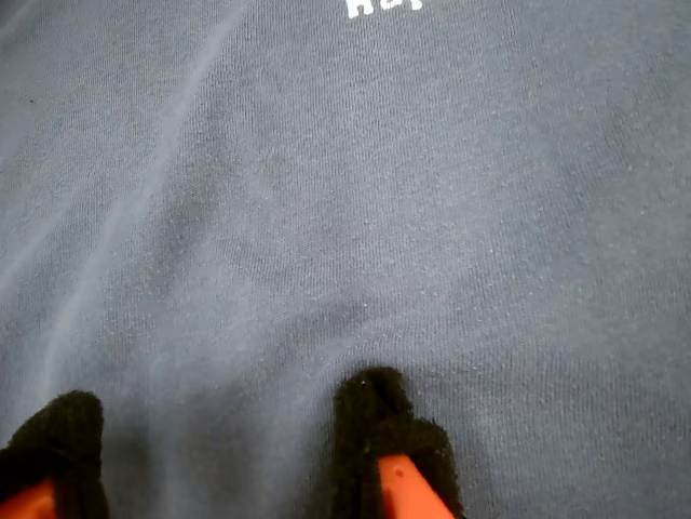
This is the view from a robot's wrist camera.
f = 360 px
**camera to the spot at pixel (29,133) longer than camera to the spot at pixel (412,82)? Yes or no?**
Yes

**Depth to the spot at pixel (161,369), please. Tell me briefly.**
About 11 cm.

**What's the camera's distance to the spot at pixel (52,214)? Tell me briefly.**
I'd say 12 cm.

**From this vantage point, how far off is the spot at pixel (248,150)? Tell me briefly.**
11 cm.

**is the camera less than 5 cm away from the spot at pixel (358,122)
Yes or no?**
No

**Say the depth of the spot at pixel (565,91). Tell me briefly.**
9 cm.

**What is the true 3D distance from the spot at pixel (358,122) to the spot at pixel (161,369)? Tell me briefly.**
approx 9 cm

